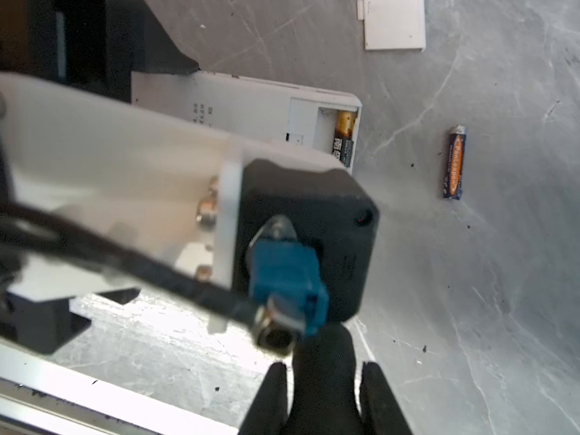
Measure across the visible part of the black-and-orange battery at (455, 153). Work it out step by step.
True size ≈ 4.2 cm
Edges: (452, 198), (457, 125)
Size in pixels = √((457 − 452)² + (198 − 125)²) = 73 px
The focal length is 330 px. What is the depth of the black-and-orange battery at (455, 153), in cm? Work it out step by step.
Depth = focal length × true size ÷ size in pixels = 330 × 4.2 ÷ 73 = 19.0 cm
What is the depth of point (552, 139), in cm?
21.7
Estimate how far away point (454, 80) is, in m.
0.21
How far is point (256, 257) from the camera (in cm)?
6.4
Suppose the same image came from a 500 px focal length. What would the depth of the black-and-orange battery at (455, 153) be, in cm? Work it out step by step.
Depth = focal length × true size ÷ size in pixels = 500 × 4.2 ÷ 73 = 28.8 cm
